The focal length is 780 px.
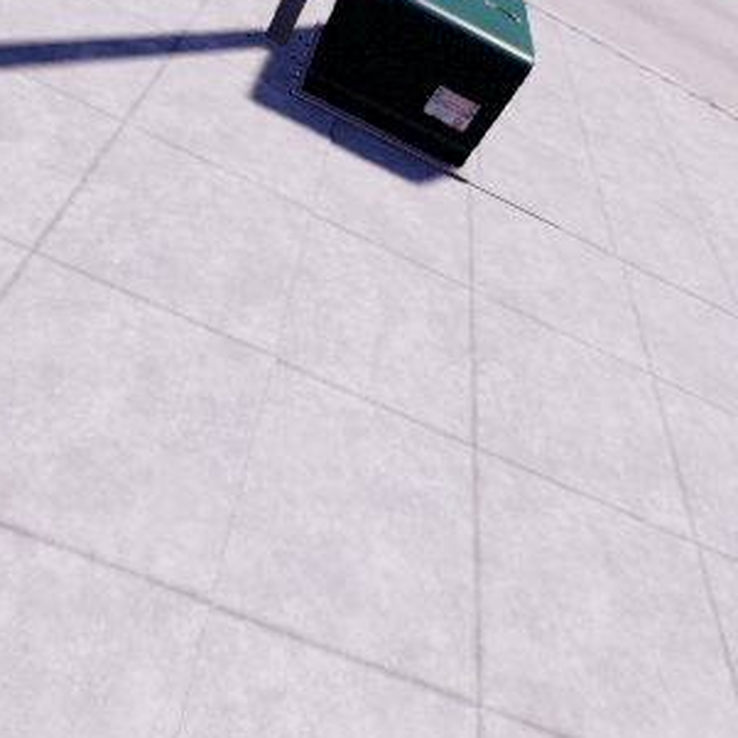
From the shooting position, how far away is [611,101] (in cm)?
865

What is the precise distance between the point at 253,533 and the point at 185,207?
187cm

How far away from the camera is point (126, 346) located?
3.46 m

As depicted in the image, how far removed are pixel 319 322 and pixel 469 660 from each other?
1730 mm

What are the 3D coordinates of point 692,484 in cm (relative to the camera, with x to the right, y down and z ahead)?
(189, 62, 492)

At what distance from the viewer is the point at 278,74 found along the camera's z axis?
5.54 m

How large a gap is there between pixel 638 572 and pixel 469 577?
1065 millimetres

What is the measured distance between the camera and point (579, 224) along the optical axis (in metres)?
6.33

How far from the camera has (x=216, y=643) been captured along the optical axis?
9.69 ft

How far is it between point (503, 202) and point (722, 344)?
78.3 inches

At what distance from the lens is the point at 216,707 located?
2.83 meters

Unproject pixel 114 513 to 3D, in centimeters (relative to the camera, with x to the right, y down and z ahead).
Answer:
(-96, 51, 301)

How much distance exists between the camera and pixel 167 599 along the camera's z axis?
2933mm

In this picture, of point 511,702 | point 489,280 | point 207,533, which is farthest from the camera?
point 489,280

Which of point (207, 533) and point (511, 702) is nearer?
point (207, 533)

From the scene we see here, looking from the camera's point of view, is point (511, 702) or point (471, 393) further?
point (471, 393)

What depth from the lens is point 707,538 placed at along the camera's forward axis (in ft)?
15.3

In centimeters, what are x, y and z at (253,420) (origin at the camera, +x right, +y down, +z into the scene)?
(-52, 20, 358)

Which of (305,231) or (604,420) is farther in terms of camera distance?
(604,420)

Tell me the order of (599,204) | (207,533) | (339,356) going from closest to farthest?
(207,533), (339,356), (599,204)

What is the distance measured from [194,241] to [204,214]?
241 mm

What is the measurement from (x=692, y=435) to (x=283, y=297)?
2.84m

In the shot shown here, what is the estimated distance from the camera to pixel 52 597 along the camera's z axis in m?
2.74
